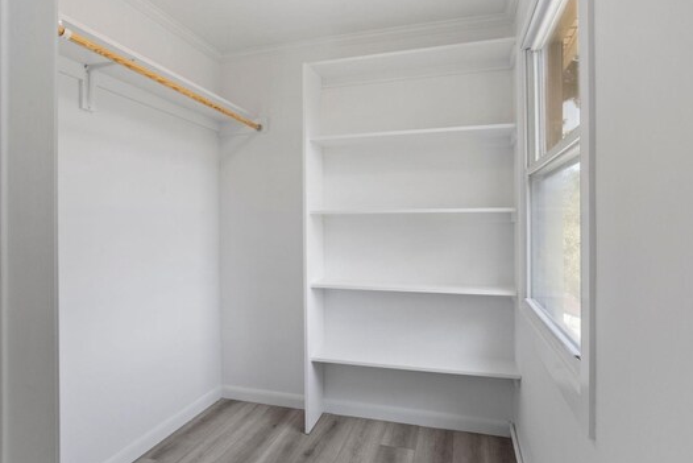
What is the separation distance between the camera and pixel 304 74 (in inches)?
92.4

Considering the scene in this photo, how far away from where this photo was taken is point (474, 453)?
2.12 meters

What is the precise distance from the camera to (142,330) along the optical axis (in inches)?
85.3

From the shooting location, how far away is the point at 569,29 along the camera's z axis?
139cm

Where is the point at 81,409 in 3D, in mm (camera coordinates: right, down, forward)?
(-1278, 856, 1786)

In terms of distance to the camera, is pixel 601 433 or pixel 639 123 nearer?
pixel 639 123

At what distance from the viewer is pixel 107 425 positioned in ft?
6.31

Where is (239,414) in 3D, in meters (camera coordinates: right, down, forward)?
(-0.74, 1.26, 2.57)

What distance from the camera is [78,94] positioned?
71.1 inches

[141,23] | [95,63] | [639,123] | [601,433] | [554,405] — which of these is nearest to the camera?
[639,123]

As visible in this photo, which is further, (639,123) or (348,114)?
(348,114)

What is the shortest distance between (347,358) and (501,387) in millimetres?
966

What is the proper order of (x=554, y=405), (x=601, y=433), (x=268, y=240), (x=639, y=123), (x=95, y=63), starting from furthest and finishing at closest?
(x=268, y=240) → (x=95, y=63) → (x=554, y=405) → (x=601, y=433) → (x=639, y=123)

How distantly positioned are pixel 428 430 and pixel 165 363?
170 cm

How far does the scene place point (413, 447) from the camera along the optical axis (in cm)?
217

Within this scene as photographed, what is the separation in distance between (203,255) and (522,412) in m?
2.21

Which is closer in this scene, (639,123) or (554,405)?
(639,123)

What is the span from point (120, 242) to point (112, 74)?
86cm

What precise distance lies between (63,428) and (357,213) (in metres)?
1.79

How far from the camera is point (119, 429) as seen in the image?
78.2 inches

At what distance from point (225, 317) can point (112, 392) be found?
0.96 metres

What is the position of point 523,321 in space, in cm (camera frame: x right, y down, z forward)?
(90, 46, 194)

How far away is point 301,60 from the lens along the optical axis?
2713 millimetres
